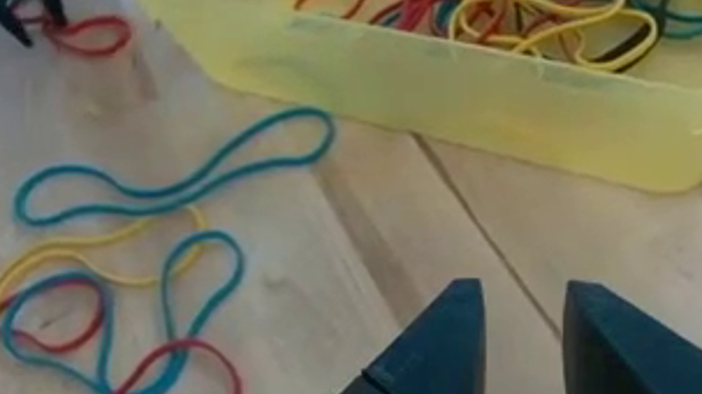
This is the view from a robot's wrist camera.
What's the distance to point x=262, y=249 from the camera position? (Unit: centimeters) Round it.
around 31 centimeters
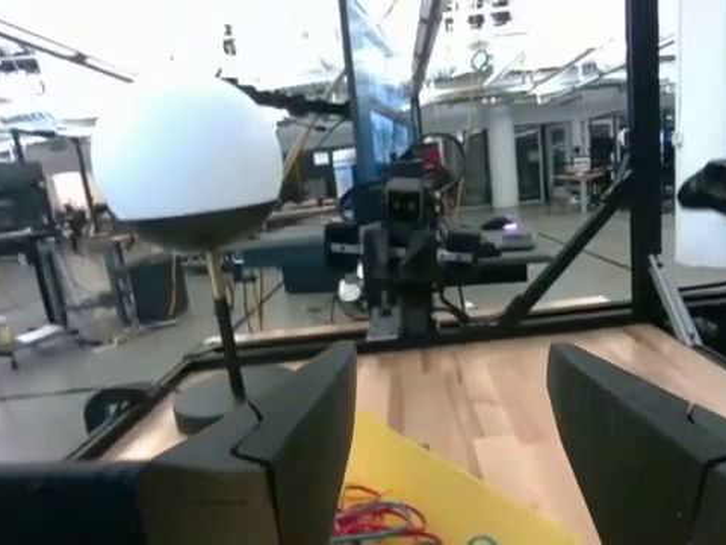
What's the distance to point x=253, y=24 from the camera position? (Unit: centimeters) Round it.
around 341 centimeters
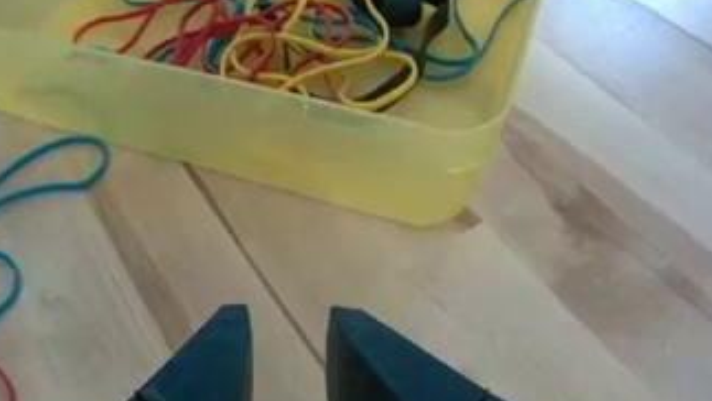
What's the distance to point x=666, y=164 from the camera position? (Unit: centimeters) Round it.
around 32 centimeters
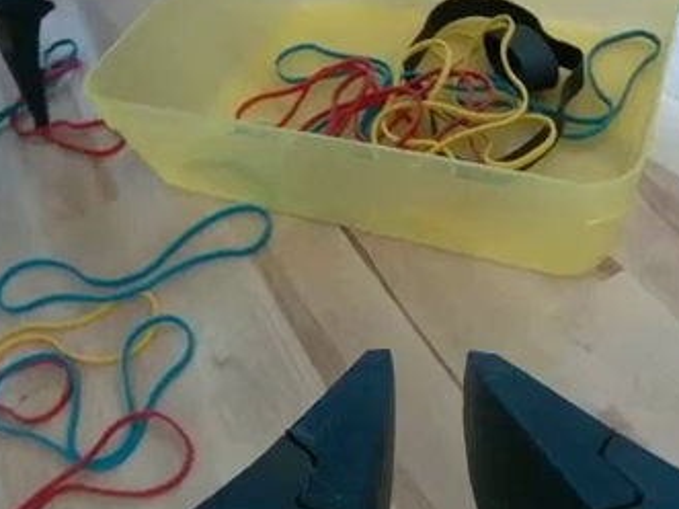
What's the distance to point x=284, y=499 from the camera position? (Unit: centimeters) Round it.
around 6 centimeters
